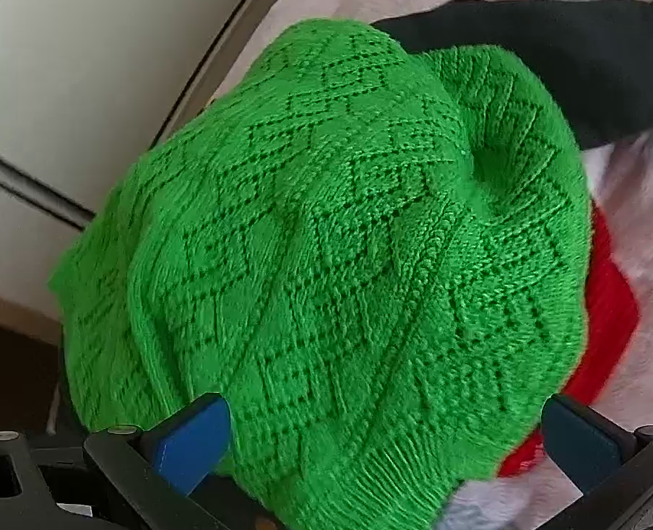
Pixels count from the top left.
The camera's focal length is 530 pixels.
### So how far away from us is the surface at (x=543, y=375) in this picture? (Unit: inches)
8.8 inches or so.

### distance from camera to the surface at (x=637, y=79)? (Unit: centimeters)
Roughly 29.0 centimeters.

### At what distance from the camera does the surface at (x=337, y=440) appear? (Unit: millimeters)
Around 249 millimeters.

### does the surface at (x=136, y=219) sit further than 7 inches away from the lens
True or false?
true

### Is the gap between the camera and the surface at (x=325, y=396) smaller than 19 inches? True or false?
true

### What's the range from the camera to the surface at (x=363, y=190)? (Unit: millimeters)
Roughly 257 millimeters from the viewpoint.

